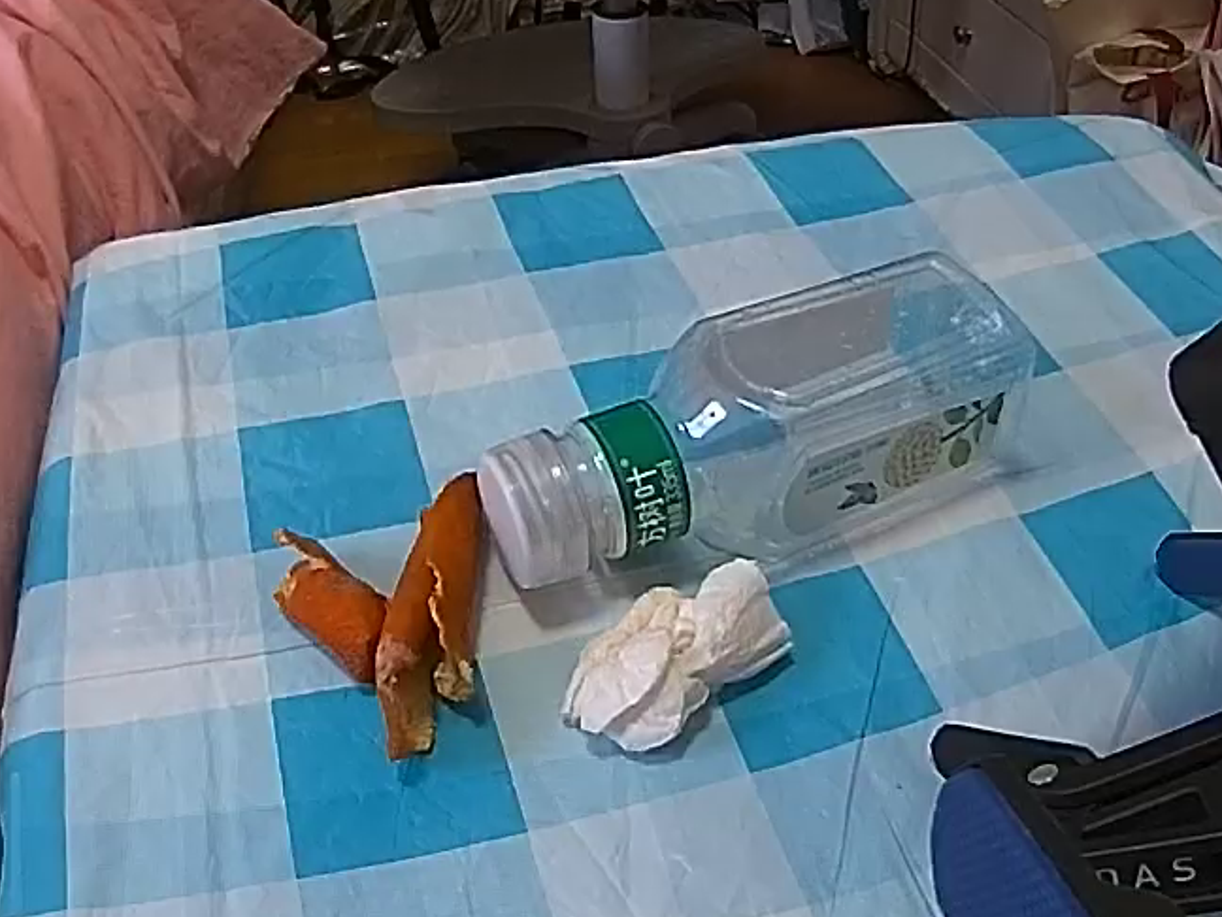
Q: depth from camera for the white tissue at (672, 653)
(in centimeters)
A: ~27.2 centimeters
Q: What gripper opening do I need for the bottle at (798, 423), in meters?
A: ~0.069 meters
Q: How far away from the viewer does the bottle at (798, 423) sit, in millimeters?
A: ~286 millimeters
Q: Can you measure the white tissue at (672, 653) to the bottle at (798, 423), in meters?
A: ~0.067 meters
